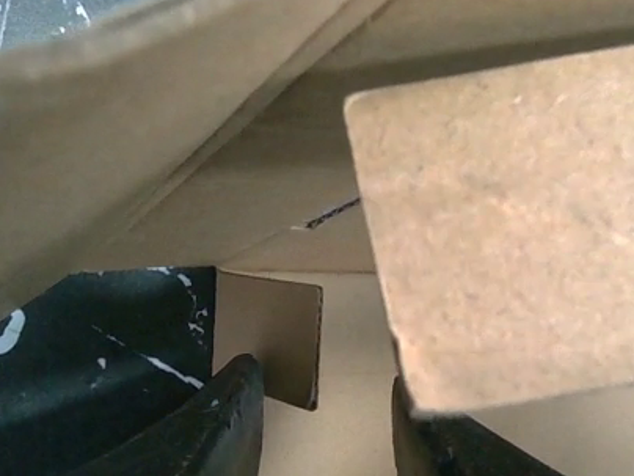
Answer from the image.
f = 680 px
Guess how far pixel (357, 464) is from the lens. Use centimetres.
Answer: The camera is 18.6 centimetres from pixel (357, 464).
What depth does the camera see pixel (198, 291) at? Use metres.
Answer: Pixel (198, 291) sits about 0.164 metres away.
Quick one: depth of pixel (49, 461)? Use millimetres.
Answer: Maybe 146 millimetres.
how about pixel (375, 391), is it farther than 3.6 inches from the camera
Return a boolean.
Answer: true
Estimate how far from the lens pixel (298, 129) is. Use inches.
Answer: Depth: 2.9 inches.
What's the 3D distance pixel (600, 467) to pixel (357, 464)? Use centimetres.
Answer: They're about 11.0 centimetres apart.
